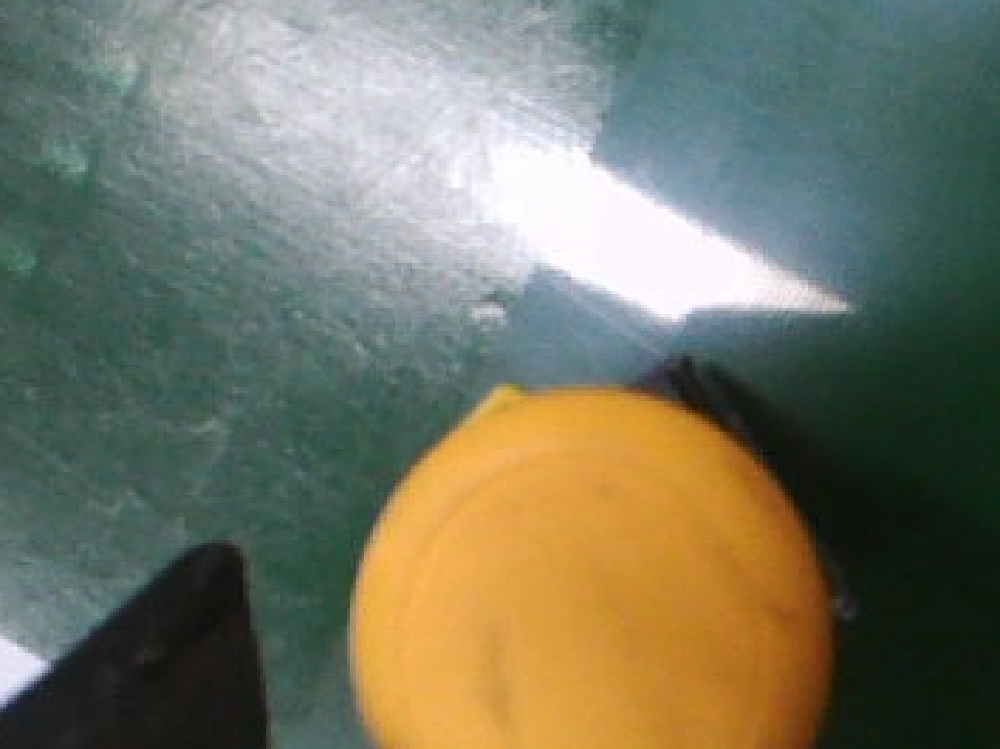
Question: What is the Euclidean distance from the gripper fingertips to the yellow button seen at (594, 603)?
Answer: Roughly 0.7 cm.

